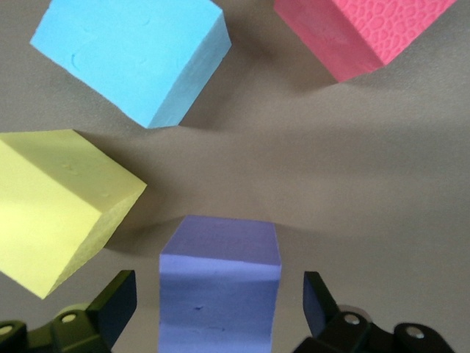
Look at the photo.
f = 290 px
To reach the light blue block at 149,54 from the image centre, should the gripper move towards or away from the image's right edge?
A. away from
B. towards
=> A
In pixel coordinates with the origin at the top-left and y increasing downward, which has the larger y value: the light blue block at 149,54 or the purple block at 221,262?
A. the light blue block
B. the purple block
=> B
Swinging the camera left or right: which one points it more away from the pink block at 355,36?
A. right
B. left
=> B
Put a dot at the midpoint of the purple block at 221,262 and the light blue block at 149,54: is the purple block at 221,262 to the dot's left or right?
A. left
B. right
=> B
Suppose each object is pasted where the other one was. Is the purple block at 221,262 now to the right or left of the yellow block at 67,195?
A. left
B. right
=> A
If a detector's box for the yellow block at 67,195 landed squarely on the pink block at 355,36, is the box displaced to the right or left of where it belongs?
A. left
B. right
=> B
